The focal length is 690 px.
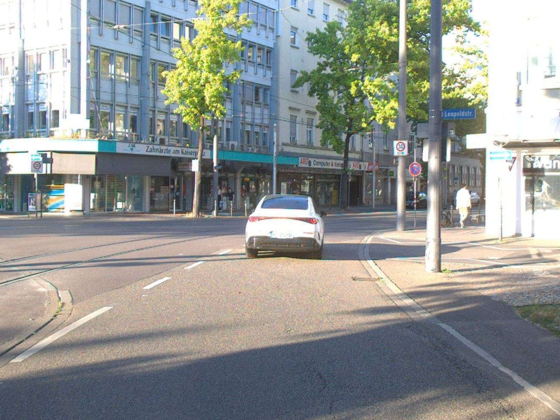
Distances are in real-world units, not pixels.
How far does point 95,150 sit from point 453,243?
21.6 metres

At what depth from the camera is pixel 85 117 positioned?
3926cm

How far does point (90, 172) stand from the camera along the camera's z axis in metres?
37.4

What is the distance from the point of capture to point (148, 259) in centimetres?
1562

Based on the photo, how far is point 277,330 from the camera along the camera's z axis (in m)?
7.76

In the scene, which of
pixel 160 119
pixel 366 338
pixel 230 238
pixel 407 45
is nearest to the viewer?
pixel 366 338

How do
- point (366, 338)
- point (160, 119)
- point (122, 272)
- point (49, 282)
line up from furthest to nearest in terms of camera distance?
point (160, 119) > point (122, 272) > point (49, 282) > point (366, 338)

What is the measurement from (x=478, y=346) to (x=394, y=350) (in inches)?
35.0

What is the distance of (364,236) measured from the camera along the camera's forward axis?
2522cm

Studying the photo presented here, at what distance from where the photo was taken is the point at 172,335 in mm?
7452

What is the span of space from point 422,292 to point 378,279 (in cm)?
194

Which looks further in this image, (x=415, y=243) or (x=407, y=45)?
(x=407, y=45)

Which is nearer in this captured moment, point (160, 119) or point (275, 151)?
point (160, 119)

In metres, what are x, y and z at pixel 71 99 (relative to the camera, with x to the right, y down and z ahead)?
(-11.72, -5.91, 39.09)

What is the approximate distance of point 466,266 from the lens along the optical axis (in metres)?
15.5

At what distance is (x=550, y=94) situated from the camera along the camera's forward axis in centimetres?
2455

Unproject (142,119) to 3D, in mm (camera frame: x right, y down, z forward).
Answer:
(-8580, -5400, 43274)

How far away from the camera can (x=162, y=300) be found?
985 cm

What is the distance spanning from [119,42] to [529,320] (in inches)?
1459

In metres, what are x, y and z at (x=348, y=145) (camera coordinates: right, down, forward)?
(6.48, -5.81, 64.86)

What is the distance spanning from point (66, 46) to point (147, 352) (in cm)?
3639

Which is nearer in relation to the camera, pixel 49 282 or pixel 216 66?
pixel 49 282

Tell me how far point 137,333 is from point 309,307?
106 inches
